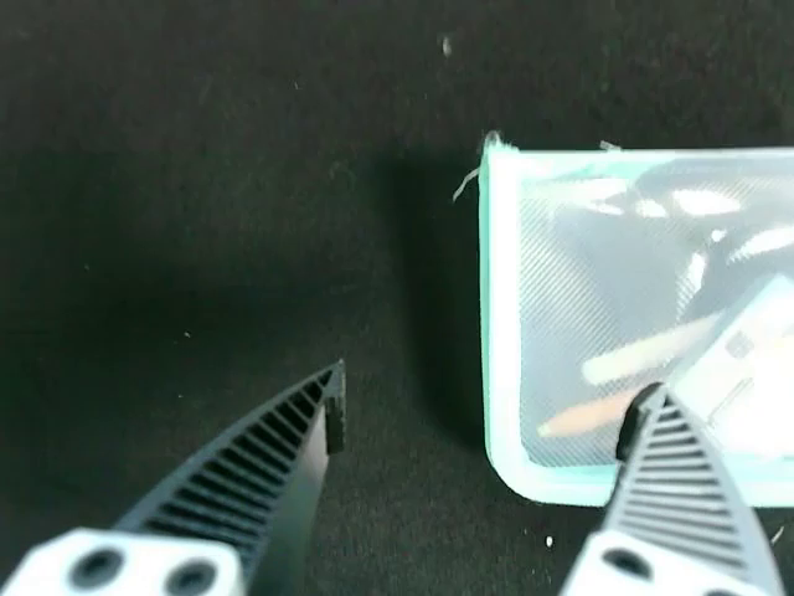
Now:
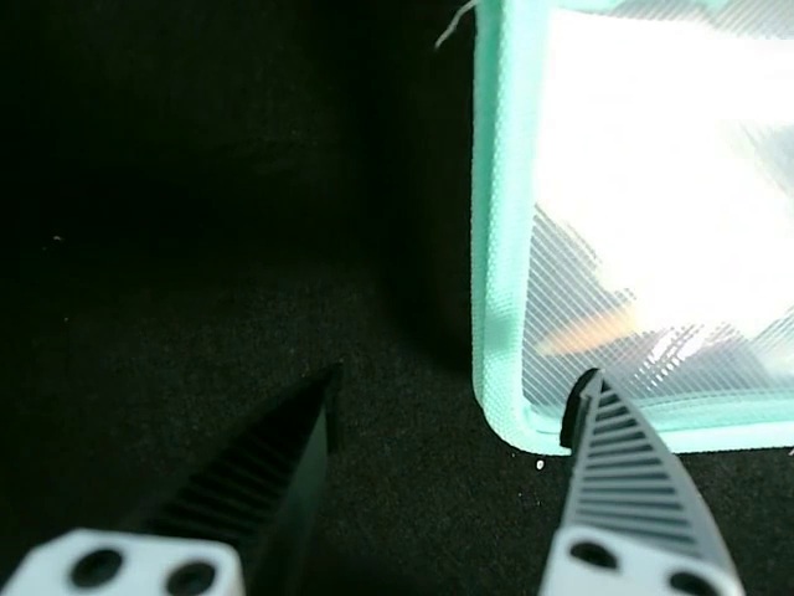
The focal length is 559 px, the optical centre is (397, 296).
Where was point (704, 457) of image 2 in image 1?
hidden
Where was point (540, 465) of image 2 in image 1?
[549, 541]
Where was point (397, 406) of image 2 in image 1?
[427, 481]
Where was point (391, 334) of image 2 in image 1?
[423, 418]
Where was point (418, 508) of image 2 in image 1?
[443, 580]
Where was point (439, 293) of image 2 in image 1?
[461, 385]
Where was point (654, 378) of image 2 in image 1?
hidden
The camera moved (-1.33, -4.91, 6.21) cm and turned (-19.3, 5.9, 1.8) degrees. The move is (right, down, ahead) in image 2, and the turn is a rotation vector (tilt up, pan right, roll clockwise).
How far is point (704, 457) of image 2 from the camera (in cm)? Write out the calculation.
Match in image 1: hidden, so can't triangulate
Estimated depth ≈ 23.0 cm
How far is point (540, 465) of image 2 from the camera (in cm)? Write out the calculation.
Match in image 1: (549, 541)
Lens distortion: small
Corrected for the turn = (549, 541) rotated by (19.3, -5.9, -1.8) degrees = (483, 332)
Shift in y = 332 − 465 = -133 px
Pixels from centre = 332 − 296 = 36 px
Depth = (focal length × move down − pixels from centre × move ahead) / shift = (559 × (-4.91) − 36 × 6.21) / (-133) = (-2744.69 − 223.56) / (-133) = -2968.25 / (-133) = 22.3 cm
